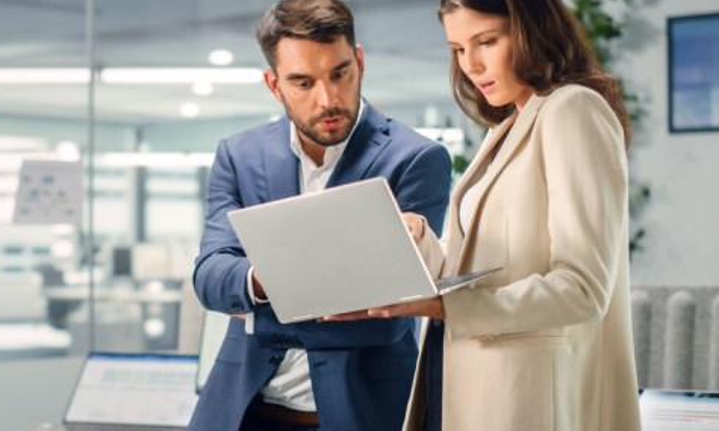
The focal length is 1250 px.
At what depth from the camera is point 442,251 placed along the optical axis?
1.98m

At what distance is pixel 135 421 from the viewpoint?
3.08 meters

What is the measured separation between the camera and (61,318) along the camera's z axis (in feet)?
16.0

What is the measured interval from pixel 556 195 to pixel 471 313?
0.20 m

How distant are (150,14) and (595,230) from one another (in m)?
3.78

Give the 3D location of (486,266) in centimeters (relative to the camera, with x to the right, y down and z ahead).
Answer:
(19, 8, 185)

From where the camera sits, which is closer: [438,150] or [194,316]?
[438,150]

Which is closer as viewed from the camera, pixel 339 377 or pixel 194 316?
pixel 339 377

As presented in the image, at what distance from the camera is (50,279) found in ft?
15.9

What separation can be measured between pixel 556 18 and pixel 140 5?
360 centimetres

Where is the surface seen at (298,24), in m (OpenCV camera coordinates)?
(-0.10, -0.33, 2.16)

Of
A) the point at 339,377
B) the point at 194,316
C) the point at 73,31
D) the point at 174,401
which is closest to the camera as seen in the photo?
the point at 339,377

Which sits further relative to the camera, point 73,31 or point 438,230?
point 73,31

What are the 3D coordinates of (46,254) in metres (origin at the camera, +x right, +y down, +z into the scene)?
(-1.23, 0.15, 4.82)

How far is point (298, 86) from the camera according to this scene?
7.16 feet

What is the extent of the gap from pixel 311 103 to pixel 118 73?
3126 mm

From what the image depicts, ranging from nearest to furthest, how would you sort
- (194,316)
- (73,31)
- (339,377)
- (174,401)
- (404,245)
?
1. (404,245)
2. (339,377)
3. (174,401)
4. (194,316)
5. (73,31)

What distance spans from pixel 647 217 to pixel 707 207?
242 mm

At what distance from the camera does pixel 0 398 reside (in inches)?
184

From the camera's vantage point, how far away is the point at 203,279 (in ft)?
7.20

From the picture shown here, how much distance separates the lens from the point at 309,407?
2190mm

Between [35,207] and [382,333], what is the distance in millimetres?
3001

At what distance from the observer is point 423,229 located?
1.94 meters
